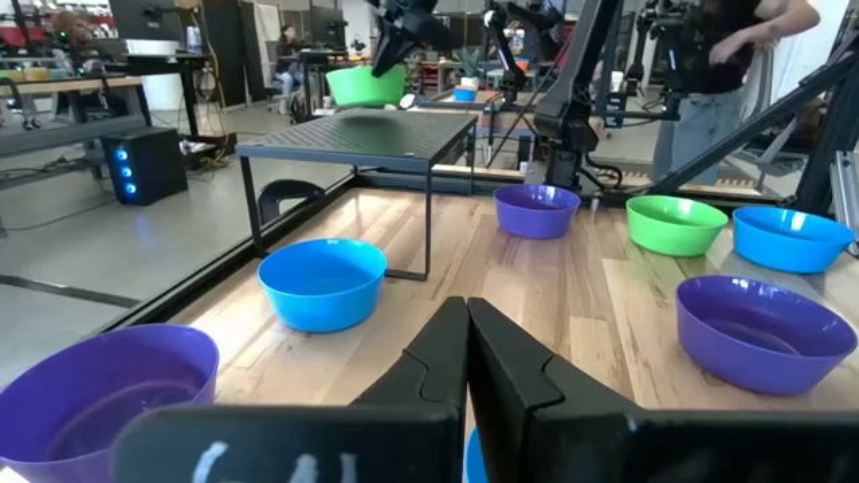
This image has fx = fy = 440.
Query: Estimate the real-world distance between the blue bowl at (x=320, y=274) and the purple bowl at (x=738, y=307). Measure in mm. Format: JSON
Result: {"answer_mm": 406}
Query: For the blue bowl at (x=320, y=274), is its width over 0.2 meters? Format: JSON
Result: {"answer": false}
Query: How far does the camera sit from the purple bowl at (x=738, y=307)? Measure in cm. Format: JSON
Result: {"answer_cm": 39.5}
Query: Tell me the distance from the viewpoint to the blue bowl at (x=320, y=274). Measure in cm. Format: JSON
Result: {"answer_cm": 46.0}
